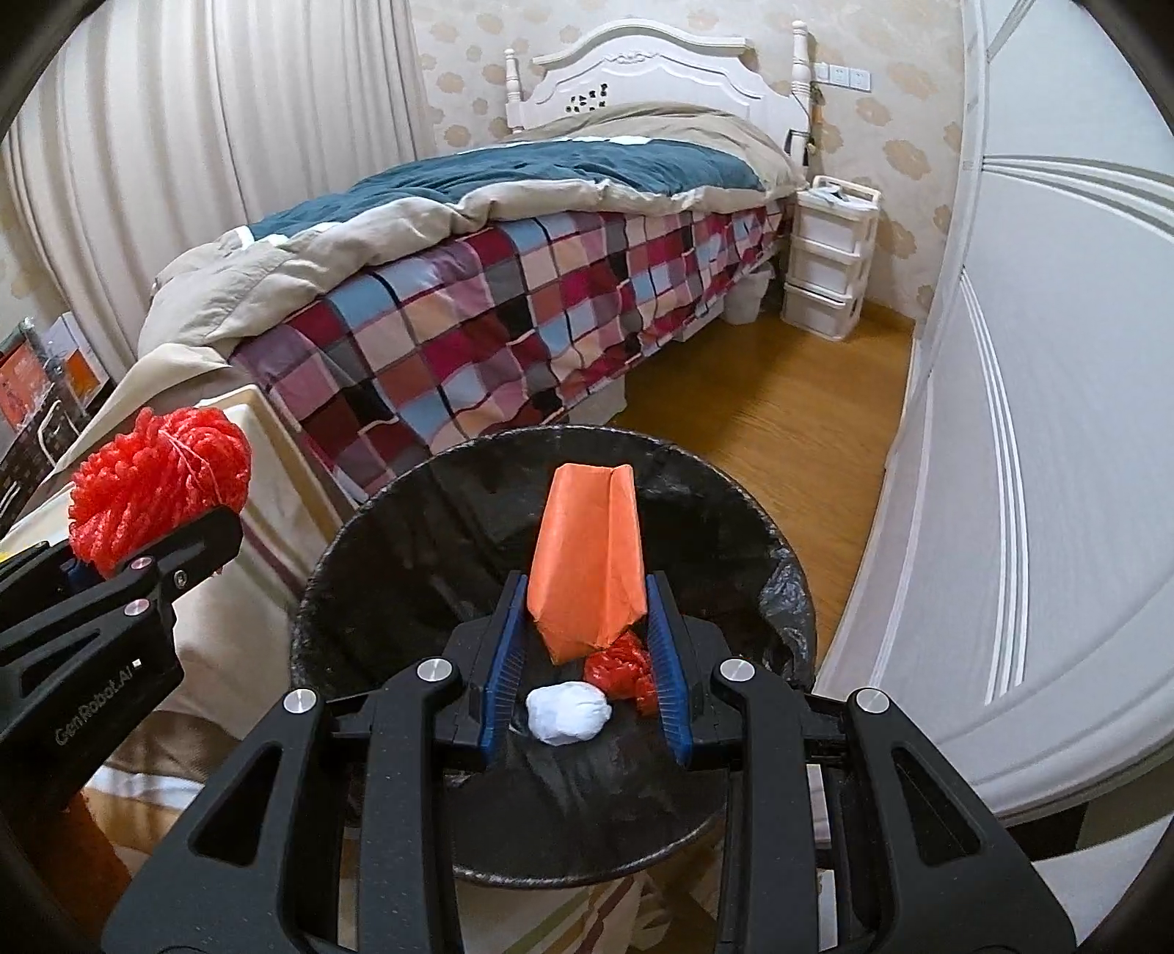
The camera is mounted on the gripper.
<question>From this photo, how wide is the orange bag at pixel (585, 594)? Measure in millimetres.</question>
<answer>29</answer>
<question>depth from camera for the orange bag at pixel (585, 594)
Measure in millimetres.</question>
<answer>112</answer>
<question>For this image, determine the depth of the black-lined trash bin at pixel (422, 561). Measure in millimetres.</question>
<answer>287</answer>
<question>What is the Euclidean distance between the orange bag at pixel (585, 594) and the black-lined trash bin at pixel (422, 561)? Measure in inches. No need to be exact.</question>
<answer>8</answer>
